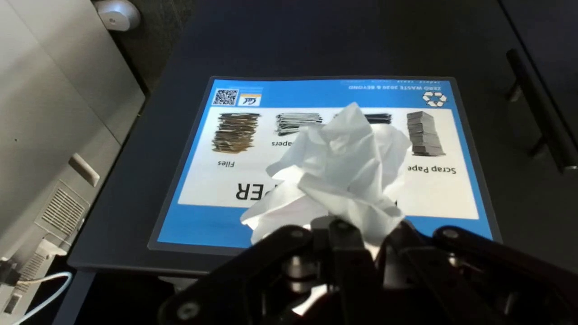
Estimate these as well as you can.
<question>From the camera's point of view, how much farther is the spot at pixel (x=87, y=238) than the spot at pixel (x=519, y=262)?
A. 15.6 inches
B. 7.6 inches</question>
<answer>B</answer>
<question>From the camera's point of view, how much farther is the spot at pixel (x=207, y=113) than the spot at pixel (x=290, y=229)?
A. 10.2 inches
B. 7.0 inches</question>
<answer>A</answer>
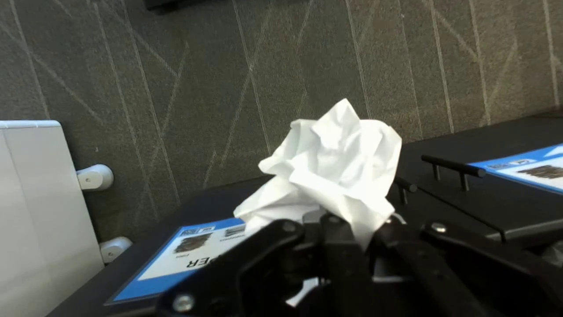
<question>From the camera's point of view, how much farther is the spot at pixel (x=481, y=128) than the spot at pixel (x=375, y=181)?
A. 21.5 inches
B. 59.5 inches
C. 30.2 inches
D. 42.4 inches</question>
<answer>C</answer>
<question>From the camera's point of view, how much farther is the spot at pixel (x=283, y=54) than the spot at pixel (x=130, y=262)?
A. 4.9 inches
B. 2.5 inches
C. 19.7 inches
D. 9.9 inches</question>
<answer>C</answer>
